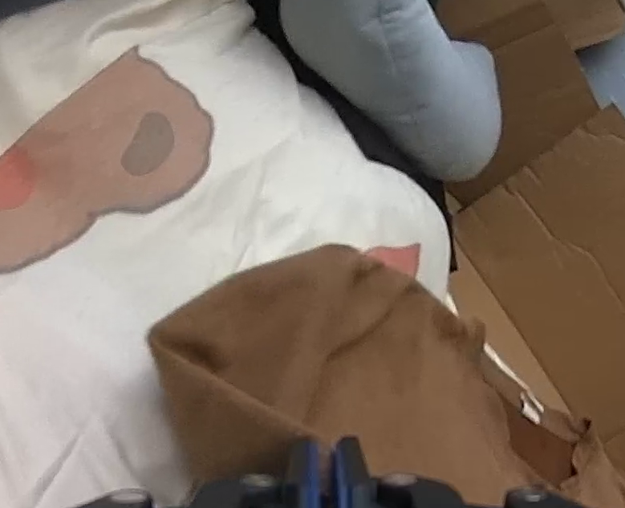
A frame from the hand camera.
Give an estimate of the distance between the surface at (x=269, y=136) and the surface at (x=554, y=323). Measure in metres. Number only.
0.405
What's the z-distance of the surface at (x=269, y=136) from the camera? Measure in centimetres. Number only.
31.3
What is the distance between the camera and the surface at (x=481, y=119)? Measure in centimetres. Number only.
41.5
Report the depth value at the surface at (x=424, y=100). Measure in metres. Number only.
0.358
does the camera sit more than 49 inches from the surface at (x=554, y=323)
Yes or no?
no
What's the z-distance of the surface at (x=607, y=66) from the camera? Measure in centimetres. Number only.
51.3
